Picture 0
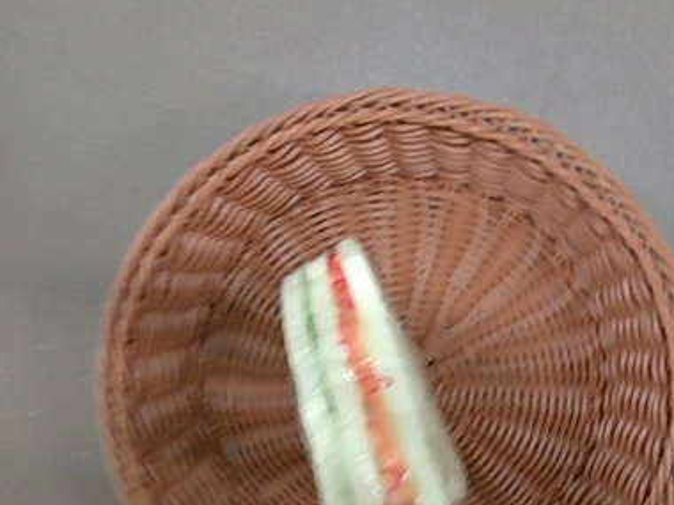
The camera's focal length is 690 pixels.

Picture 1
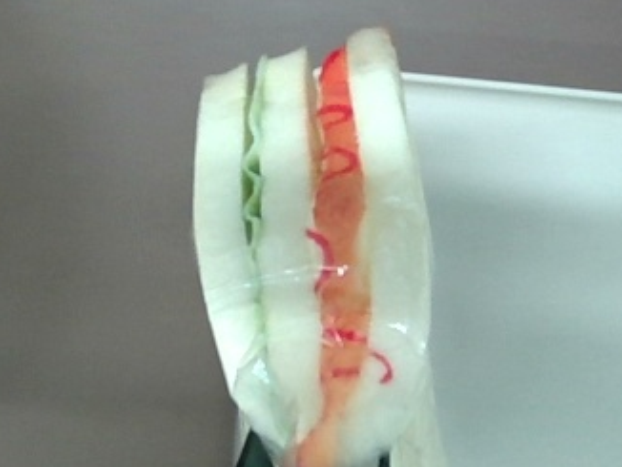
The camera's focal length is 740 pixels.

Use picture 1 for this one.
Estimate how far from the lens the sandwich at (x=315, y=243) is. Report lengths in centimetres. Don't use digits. Fourteen centimetres
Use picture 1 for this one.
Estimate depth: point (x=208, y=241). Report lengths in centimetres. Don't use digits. Fifteen centimetres
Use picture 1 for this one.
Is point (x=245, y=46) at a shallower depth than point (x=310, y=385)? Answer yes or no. No
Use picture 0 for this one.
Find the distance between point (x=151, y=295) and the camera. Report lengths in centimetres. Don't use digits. Thirty-five centimetres
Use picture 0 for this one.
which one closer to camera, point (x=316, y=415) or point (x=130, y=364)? Point (x=316, y=415)
